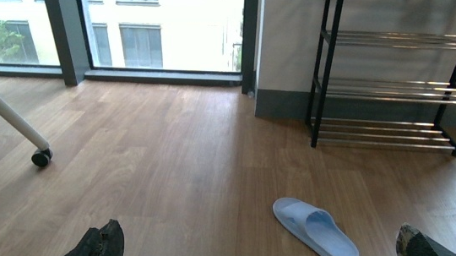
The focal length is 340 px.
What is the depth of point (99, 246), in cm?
8.4
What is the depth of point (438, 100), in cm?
117.9
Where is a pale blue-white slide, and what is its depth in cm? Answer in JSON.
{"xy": [308, 222], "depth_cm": 77.6}
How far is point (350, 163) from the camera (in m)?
1.048
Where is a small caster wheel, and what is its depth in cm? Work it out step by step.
Position in the image: (42, 157)
Opposite edges: (35, 164), (50, 149)
Size in the image = √((50 − 35)² + (164 − 149)²) = 21 px
Actual size ≈ 6.5 cm
Distance = focal length × actual size ÷ size in the image = 340 × 6.5 ÷ 21 = 105.2 cm
